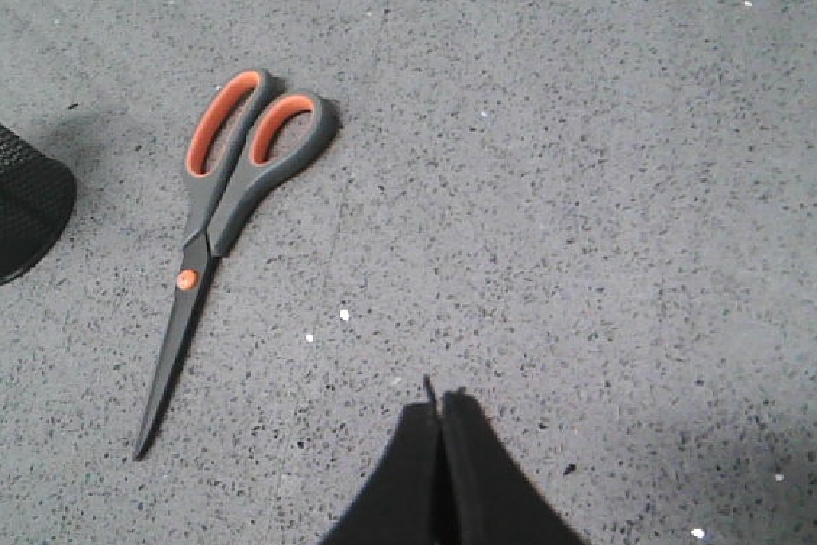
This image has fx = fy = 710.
How far from the camera would you say the scissors is, in m? A rough figure will do. Tell me briefly. -> Somewhere near 0.36 m.
Operator question: how far should I jog the arm left/right and up/down to center on the scissors, in m? A rough figure will do. Answer in a sentence. -> 0.10 m to the left and 0.01 m up should do it.
